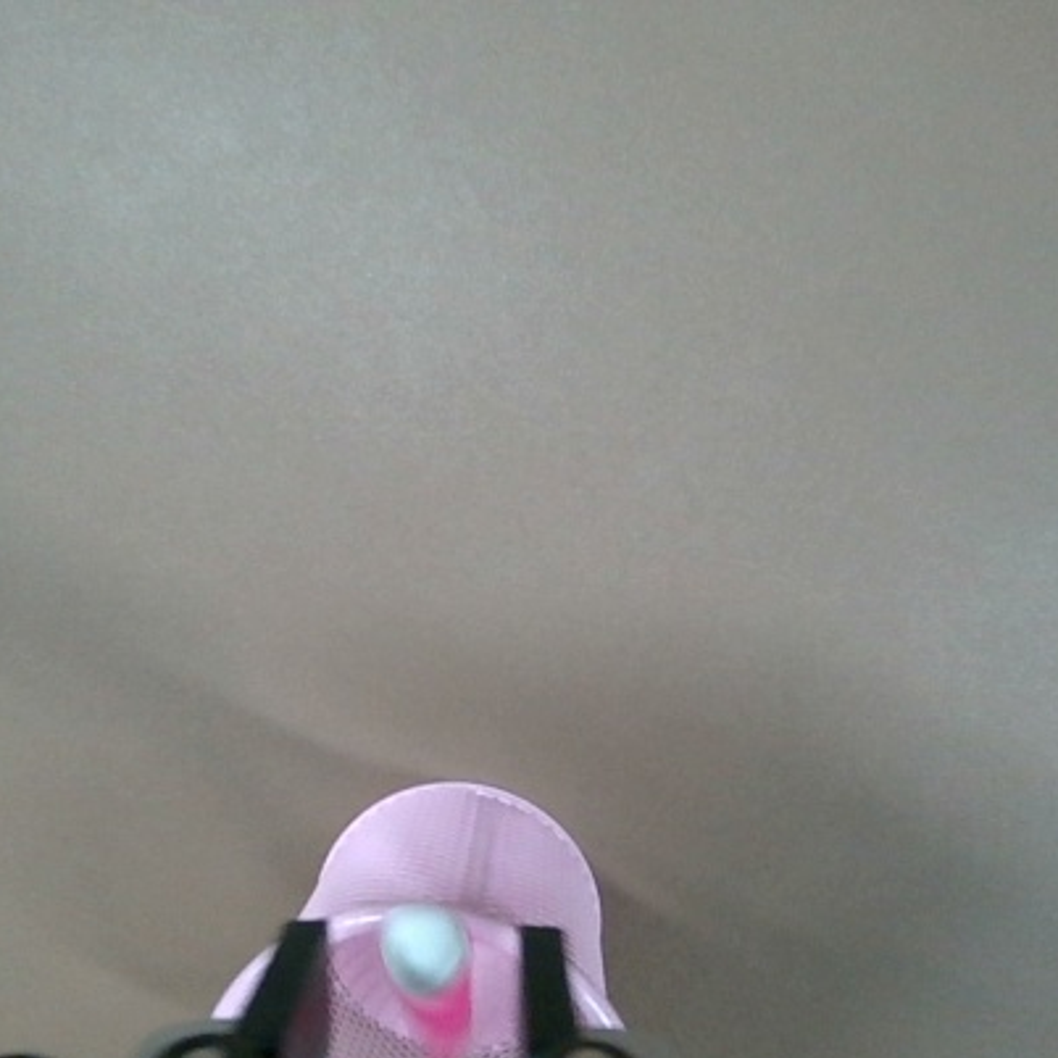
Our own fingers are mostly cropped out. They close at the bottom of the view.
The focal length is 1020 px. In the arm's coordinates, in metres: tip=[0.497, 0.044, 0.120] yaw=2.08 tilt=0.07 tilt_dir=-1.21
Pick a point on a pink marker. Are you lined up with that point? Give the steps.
Pink marker: at (427, 940)
Going straight down, the gripper lands at: (442, 953)
Error right in the image ≈ -0.003 m
Error up in the image ≈ 0.002 m
Image right, in the arm's axes = (cos(yaw), sin(yaw)) = (cos(2.08), sin(2.08)) = (-0.487, 0.873)
Image up, in the arm's axes = (-sin(yaw), cos(yaw)) = (-0.873, -0.487)
Move = error right × image right + error up × image up = -0.003 × (-0.487, 0.873) + 0.002 × (-0.873, -0.487) = (0.000, -0.004) m
Goal = tip + move = (0.497, 0.044) + (0.000, -0.004) = (0.497, 0.040) m
Length of the move = √(0.000² + (-0.004)²) = 0.004 m
Lined up (within 0.02 m)? 0.004 < 0.02, so yes
